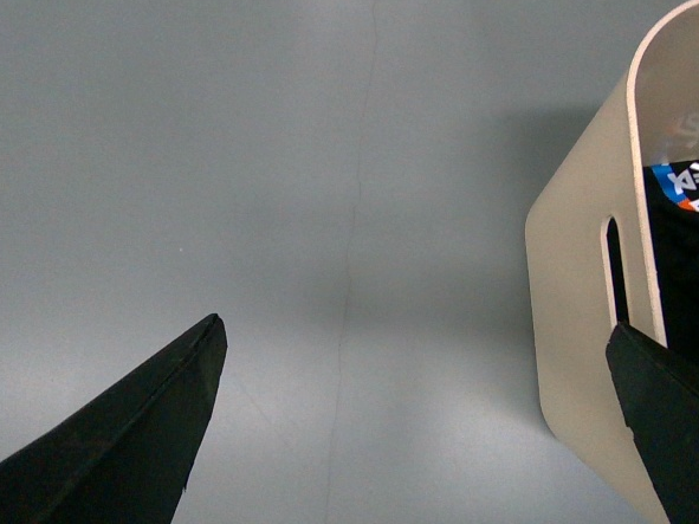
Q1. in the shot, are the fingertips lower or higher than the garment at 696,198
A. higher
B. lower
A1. B. lower

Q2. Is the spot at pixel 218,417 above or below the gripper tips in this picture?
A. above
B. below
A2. B. below

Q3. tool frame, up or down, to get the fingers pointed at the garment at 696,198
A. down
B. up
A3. A. down

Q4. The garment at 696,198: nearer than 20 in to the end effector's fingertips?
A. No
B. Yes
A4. B. Yes

